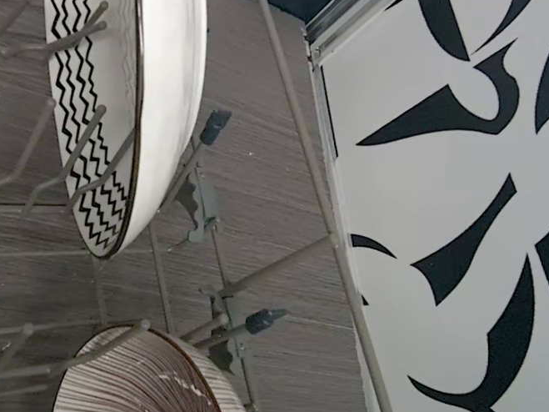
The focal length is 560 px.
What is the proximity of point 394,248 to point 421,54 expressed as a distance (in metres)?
0.184

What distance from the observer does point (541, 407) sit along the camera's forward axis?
46.2 centimetres

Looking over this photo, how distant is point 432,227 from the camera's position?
1.831ft

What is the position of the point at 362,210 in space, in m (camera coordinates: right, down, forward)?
(0.084, 0.004, 0.622)

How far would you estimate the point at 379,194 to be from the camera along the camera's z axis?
610 mm

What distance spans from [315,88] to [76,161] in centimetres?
40.6

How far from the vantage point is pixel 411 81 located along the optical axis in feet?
2.000

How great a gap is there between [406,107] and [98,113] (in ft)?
1.287

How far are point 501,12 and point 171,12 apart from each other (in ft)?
1.462

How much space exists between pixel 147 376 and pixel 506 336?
0.335 m

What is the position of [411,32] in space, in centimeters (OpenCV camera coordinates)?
(13.2, -16.8, 62.2)

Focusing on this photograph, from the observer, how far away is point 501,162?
0.523 meters

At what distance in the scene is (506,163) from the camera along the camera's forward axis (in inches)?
20.45

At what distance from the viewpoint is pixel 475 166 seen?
53.9 cm

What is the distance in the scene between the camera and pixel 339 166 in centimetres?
65.9

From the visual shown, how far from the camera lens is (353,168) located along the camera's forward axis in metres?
0.643

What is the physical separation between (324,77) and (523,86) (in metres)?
0.240

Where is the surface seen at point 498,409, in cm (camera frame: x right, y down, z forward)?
(16.3, 14.5, 48.4)
